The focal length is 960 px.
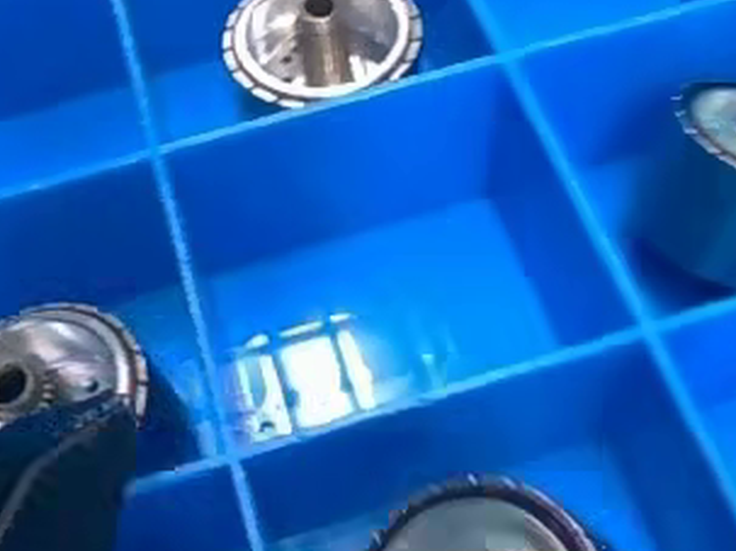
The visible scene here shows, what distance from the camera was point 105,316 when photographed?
12.8cm

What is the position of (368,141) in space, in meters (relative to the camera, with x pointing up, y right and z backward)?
(0.019, 0.000, -0.142)

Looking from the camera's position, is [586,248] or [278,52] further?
[278,52]

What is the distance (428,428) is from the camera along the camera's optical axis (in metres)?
0.115

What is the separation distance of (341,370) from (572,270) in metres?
0.037

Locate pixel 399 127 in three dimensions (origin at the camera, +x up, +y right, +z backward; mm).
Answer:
(21, 5, -142)

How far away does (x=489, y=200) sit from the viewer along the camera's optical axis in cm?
15.8

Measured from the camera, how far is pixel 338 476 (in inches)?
4.63

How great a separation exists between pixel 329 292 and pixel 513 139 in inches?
1.44

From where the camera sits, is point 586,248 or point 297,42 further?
point 297,42

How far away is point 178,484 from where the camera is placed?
0.354 feet

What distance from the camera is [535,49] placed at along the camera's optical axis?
138mm

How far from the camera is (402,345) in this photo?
0.477 ft

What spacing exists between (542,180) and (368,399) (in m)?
0.040

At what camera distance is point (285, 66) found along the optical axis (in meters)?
0.155

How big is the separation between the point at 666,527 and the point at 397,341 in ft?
0.157

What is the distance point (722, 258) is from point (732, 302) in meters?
0.026

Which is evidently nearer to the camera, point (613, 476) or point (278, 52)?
point (613, 476)

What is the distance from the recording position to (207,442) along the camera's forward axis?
137 mm

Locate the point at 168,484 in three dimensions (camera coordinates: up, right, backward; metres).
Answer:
(-0.024, -0.022, -0.108)

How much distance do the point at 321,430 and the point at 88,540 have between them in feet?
0.102
